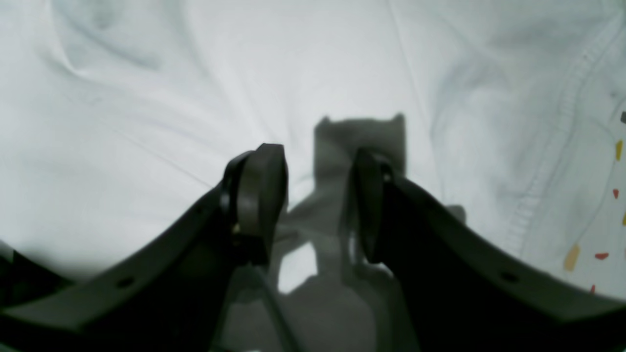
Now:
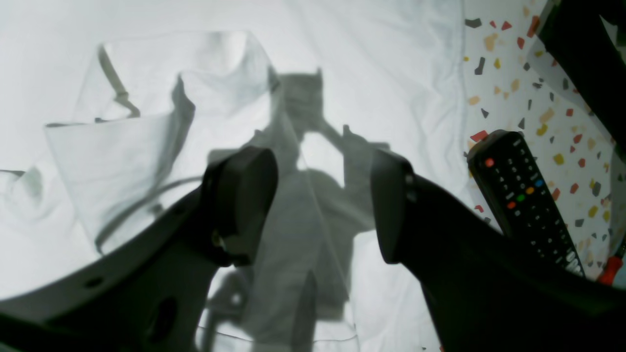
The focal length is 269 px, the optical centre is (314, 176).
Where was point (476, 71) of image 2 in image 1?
out of view
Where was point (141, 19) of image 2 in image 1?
out of view
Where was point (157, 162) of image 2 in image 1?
out of view
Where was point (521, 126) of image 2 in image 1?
out of view
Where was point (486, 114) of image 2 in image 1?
out of view
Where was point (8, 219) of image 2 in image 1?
out of view
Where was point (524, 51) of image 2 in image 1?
out of view
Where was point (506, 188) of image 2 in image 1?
out of view
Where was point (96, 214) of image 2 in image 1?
out of view
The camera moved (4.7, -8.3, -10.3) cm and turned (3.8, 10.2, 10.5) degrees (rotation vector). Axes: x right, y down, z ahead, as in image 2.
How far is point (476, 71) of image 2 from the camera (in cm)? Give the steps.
Match in image 1: out of view, so can't triangulate
Depth by eye ≈ 21.7 cm
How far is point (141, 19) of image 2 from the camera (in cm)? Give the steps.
Match in image 1: out of view, so can't triangulate
Depth by eye ≈ 15.8 cm
